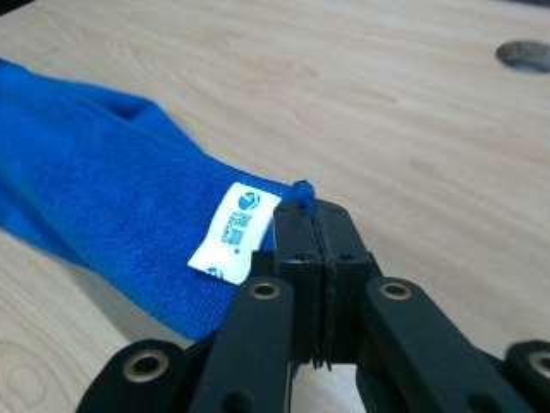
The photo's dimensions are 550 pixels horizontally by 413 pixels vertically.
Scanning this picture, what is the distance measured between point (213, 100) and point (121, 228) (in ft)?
0.500

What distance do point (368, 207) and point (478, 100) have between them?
130 millimetres

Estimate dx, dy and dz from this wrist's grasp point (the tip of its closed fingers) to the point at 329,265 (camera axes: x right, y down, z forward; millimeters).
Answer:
(3, 6, -33)

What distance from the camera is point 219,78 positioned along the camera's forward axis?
32.1 centimetres

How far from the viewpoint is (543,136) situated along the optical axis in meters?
0.240

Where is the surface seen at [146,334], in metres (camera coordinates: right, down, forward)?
(-0.063, 0.064, 0.185)

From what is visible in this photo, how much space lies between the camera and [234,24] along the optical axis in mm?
379

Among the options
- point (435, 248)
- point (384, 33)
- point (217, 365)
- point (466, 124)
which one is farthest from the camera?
point (384, 33)

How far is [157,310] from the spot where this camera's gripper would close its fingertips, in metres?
0.090

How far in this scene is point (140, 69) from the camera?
34.5 centimetres

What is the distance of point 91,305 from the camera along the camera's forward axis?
0.649ft

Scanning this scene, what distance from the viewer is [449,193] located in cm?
21.9

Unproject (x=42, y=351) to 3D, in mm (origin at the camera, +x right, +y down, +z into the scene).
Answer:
(-116, 72, 185)

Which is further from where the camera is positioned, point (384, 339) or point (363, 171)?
point (363, 171)

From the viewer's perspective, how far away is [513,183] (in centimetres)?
21.9

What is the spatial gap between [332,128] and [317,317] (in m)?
0.203

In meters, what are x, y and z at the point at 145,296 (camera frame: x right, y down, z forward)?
(-0.059, 0.041, 0.169)

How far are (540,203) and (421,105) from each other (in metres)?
0.104

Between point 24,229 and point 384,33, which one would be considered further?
point 384,33

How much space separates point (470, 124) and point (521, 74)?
76mm

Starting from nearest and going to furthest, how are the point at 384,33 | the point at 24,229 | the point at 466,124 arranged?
the point at 24,229
the point at 466,124
the point at 384,33

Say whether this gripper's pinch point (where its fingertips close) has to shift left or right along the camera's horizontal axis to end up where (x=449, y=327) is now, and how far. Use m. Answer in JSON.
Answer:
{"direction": "right", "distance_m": 0.019}

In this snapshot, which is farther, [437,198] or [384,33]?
[384,33]

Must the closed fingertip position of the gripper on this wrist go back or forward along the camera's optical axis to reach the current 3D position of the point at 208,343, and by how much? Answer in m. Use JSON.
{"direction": "back", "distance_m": 0.045}

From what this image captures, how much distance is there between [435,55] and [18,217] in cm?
33.1

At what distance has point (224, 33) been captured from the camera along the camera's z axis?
37.1cm

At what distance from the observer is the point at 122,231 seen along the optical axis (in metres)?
0.185
